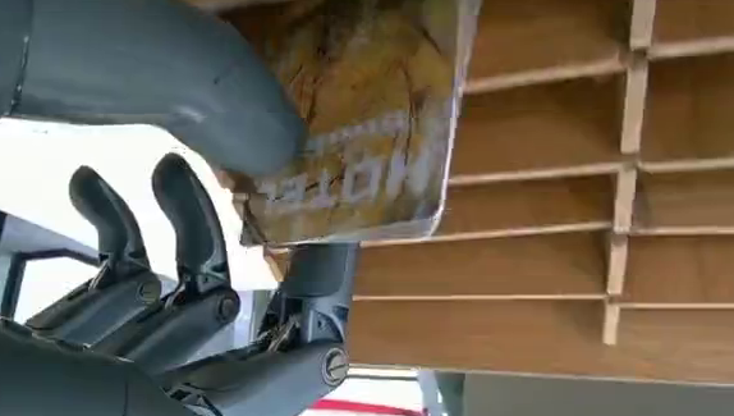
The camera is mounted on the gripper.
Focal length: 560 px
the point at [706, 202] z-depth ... 15 centimeters
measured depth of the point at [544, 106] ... 15 centimeters
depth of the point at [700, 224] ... 14 centimeters
